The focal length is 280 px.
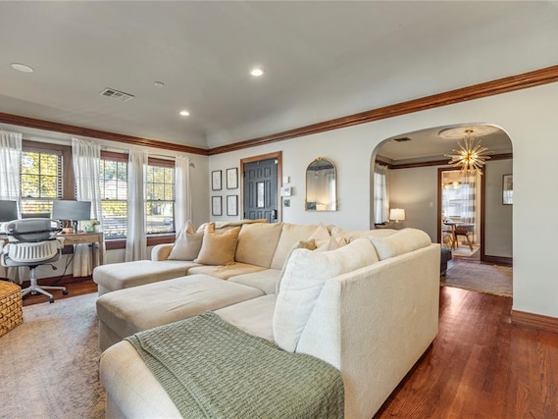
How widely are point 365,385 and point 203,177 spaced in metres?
5.63

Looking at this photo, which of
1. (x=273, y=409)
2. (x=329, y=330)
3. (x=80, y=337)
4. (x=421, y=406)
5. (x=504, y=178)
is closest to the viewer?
(x=273, y=409)

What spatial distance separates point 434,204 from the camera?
6.87 m

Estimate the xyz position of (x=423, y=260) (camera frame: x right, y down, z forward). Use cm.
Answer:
(100, 35, 195)

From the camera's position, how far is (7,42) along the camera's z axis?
2.65 metres

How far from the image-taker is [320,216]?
4.45 meters

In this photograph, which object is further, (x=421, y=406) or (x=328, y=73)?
(x=328, y=73)

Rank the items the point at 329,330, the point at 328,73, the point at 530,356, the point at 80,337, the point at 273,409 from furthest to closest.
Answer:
the point at 328,73
the point at 80,337
the point at 530,356
the point at 329,330
the point at 273,409

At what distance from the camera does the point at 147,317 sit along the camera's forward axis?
178 cm

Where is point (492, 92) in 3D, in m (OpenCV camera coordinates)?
(2.21, -1.20, 2.88)

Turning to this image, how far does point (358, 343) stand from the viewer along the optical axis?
1.27 m

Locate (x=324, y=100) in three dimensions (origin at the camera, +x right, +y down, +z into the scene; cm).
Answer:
(66, -158, 411)

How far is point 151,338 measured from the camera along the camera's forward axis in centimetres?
135

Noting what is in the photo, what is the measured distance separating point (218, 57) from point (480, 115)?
112 inches

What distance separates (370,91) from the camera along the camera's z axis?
3663 mm

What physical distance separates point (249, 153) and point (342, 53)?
2.95 metres

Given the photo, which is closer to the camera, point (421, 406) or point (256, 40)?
point (421, 406)

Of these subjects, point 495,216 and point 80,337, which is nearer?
point 80,337

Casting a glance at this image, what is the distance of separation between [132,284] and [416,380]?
8.19ft

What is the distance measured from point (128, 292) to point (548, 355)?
10.7 ft

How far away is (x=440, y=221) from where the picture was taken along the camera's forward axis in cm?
678

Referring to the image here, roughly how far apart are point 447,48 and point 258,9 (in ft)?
6.33

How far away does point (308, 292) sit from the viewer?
1.24m
